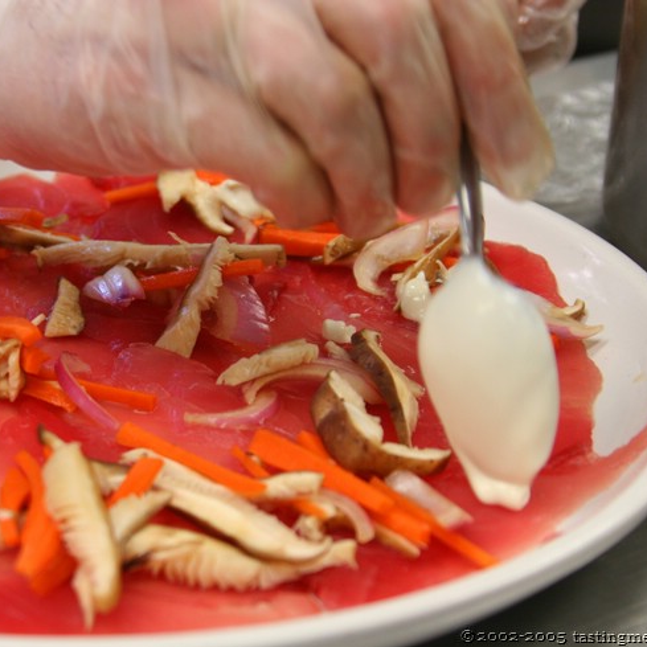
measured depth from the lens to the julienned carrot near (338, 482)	0.385 m
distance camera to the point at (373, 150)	0.390 m
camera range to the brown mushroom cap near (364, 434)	0.393 m
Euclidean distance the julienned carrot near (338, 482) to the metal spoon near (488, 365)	0.050 m
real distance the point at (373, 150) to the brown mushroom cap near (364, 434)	0.073 m
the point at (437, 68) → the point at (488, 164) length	0.029 m
